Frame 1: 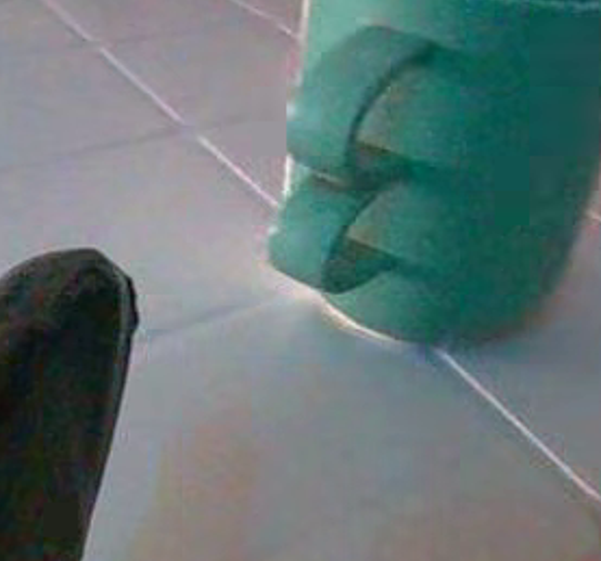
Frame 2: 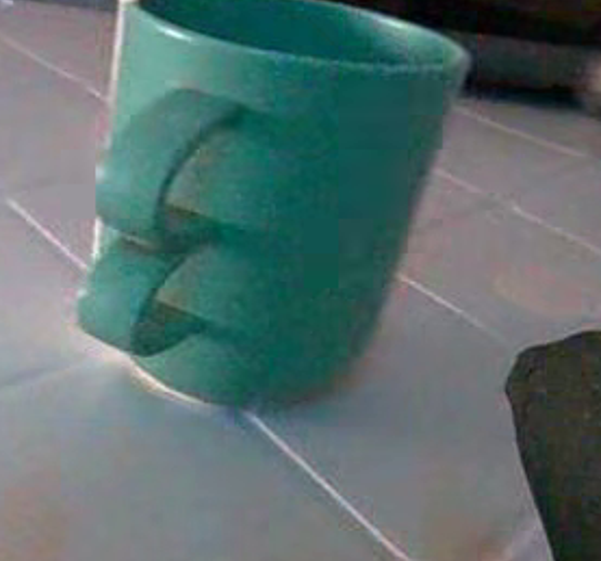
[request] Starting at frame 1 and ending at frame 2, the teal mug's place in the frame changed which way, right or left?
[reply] left
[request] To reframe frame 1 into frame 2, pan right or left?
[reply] right
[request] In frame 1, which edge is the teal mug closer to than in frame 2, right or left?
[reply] right
